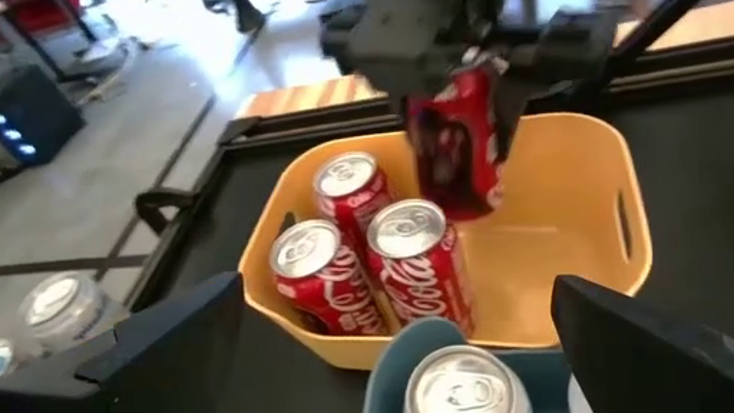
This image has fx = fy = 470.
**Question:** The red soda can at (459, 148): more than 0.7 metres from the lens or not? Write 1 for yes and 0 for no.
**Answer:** 0

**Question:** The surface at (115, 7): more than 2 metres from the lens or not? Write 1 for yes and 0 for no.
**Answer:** 1

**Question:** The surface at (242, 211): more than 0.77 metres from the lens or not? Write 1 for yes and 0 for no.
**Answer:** 0

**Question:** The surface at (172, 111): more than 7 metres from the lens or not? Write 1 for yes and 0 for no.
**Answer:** 0

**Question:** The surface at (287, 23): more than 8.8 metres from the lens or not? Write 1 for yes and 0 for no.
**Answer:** 0

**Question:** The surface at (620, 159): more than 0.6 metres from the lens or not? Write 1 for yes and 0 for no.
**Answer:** 0

